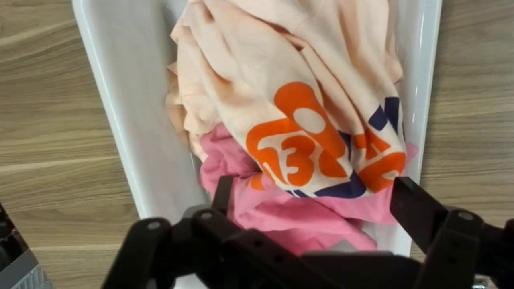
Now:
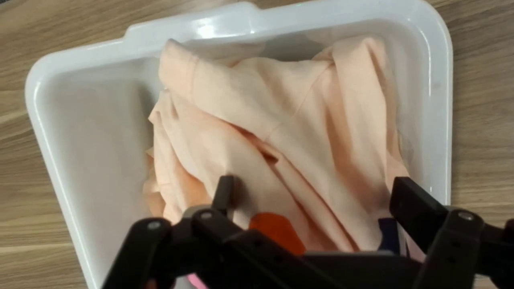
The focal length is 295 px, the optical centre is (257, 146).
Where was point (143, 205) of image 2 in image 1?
[164, 117]
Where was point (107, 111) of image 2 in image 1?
[136, 24]
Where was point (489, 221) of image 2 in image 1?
[457, 129]
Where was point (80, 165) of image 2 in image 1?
[119, 69]
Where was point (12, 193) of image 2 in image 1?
[34, 111]
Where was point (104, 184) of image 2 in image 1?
[136, 91]
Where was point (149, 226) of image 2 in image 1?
on the gripper
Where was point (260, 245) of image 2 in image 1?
on the gripper
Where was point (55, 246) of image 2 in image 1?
[76, 161]
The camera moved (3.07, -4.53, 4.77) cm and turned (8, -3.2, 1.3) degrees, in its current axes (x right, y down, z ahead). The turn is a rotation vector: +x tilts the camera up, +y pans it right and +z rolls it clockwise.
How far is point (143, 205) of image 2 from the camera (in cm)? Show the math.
Same point in image 1: (164, 117)
Lens distortion: small
With the camera's turn undone = (164, 117) rotated by (-8, 3.2, -1.3) degrees = (182, 160)
Parallax in y = 160 − 205 = -45 px
Pixels from centre = 160 − 146 = 14 px
Depth = (focal length × move down − pixels from centre × move ahead) / parallax = (295 × (-4.53) − 14 × 4.77) / (-45) = (-1336.35 − 66.78) / (-45) = -1403.13 / (-45) = 31.2 cm
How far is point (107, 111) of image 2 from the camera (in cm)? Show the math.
Same point in image 1: (136, 24)
Lens distortion: small
With the camera's turn undone = (136, 24) rotated by (-8, 3.2, -1.3) degrees = (158, 74)
Parallax in x = 158 − 107 = 51 px
Pixels from centre = 158 − 257 = -99 px
Depth = (focal length × move right − pixels from centre × move ahead) / parallax = (295 × 3.07 − (-99) × 4.77) / 51 = (905.65 − (-472.23)) / 51 = 1377.88 / 51 = 27.0 cm
